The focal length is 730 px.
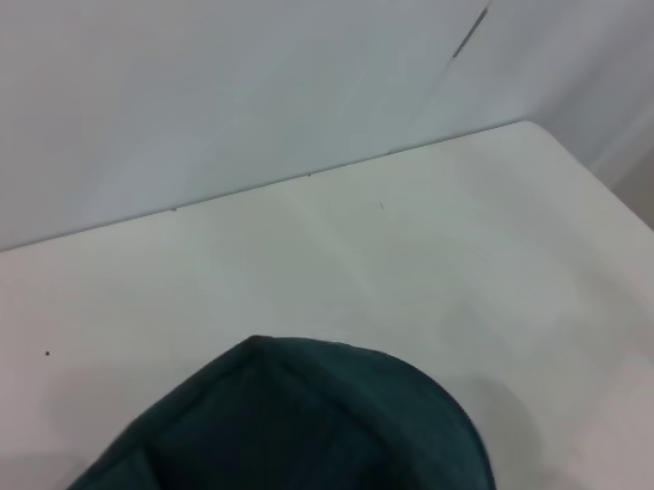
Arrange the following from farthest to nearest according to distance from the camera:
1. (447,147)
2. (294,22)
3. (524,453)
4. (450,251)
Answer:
(447,147), (450,251), (524,453), (294,22)

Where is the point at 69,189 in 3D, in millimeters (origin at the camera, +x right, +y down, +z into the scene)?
(-139, -30, 393)

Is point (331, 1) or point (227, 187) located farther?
point (227, 187)

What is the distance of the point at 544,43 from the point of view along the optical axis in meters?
0.668

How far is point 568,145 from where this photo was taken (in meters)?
1.023

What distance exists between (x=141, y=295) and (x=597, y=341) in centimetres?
37.5

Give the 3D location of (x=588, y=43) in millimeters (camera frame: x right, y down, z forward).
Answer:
(260, -200, 742)

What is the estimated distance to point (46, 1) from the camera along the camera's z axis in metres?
0.290

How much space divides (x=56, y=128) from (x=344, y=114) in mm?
232

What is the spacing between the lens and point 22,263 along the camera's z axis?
0.398 m

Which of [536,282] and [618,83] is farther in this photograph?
[618,83]

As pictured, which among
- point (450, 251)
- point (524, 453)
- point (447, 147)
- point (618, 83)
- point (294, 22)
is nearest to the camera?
point (294, 22)

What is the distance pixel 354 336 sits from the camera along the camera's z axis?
0.479 metres

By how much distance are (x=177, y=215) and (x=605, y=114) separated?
741 millimetres

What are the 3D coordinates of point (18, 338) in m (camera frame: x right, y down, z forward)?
(-0.157, 0.048, 0.368)

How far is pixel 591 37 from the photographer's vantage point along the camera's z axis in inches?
28.89

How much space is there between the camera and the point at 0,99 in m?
0.315

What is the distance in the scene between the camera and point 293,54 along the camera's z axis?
1.401 ft

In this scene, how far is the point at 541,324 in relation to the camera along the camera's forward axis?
581mm

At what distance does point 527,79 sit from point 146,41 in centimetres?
46.9

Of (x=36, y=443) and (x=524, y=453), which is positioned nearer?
(x=36, y=443)

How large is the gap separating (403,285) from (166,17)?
27.3cm

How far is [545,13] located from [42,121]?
440 mm
